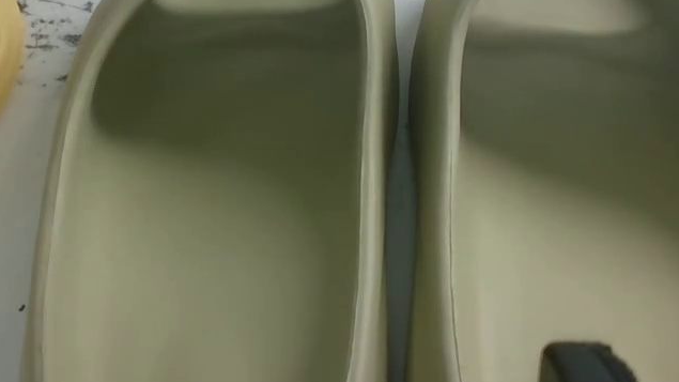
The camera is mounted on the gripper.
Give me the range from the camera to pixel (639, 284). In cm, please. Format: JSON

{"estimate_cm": 29.8}

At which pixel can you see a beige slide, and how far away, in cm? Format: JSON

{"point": [603, 155], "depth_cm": 32.6}

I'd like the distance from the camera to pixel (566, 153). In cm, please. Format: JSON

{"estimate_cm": 32.8}

